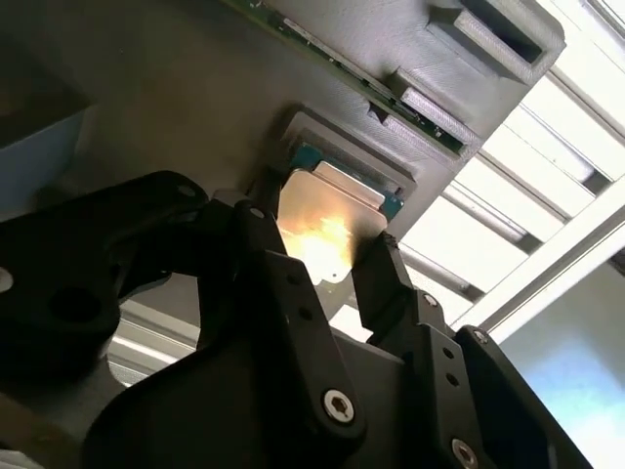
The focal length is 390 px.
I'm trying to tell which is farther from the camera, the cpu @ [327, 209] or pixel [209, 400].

cpu @ [327, 209]

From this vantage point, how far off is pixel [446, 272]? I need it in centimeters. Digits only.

20.7

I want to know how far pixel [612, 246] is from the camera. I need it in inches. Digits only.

7.7

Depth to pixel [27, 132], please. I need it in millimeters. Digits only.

119

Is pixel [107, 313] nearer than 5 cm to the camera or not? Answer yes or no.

no

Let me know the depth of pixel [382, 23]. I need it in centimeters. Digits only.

13.7

